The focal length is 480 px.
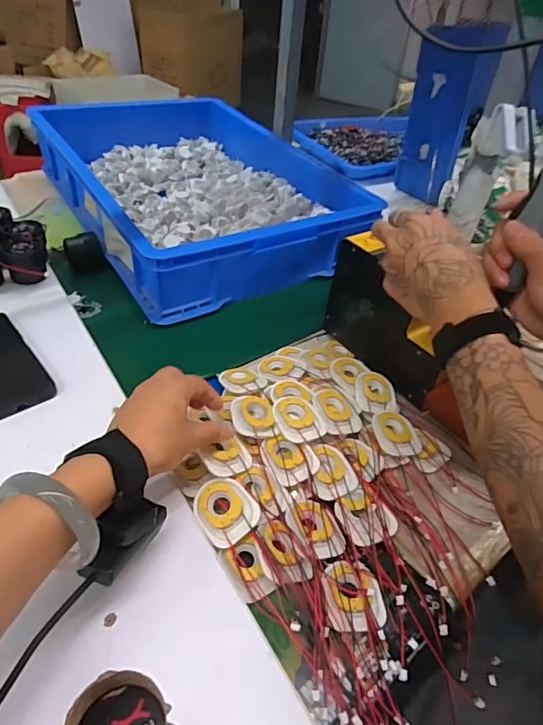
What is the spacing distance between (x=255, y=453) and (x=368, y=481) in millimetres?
116

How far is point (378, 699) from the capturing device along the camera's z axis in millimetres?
347

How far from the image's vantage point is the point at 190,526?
41.1cm

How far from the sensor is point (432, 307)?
1.451ft

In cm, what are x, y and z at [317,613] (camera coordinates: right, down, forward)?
(3.6, 19.5, 37.6)

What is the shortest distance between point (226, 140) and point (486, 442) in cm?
96.2

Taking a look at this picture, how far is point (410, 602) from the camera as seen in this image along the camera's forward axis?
0.40m

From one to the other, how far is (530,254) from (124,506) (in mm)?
412

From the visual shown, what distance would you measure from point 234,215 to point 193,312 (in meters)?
0.27

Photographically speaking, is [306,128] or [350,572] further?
[306,128]

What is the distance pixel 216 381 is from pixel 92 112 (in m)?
0.73

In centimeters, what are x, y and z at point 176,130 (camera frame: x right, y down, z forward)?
(-21.7, -52.7, 110.0)

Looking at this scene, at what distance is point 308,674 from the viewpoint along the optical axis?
1.150 ft

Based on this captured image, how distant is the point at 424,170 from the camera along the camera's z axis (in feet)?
3.26

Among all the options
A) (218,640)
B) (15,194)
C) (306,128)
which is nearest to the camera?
(218,640)

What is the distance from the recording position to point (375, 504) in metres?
0.45

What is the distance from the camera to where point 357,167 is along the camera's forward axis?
1098 mm

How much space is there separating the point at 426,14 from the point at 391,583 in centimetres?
239.1

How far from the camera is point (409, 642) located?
0.38 metres

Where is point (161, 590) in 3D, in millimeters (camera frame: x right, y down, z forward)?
(-85, 175, 371)

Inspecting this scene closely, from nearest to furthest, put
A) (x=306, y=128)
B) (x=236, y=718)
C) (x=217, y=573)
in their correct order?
(x=236, y=718) < (x=217, y=573) < (x=306, y=128)

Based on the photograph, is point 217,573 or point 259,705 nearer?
point 259,705

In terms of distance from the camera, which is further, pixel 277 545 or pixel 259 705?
pixel 277 545
